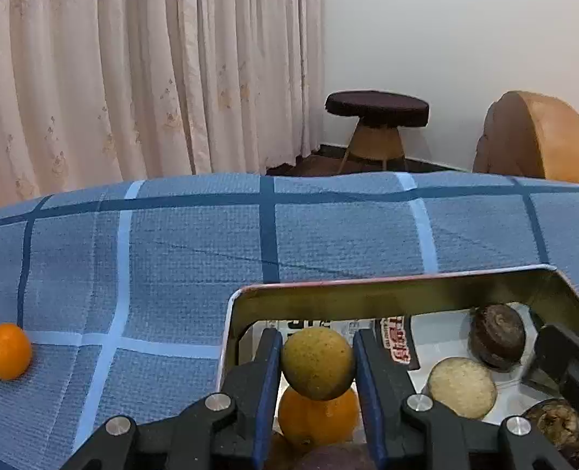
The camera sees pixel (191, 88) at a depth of 1.23 m.
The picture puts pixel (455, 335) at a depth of 0.17 m.
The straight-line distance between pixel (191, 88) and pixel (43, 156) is 0.66 m.
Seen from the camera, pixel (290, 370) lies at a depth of 0.10 m.
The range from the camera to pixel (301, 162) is 2.32 m.
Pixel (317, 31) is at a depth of 1.96 m.
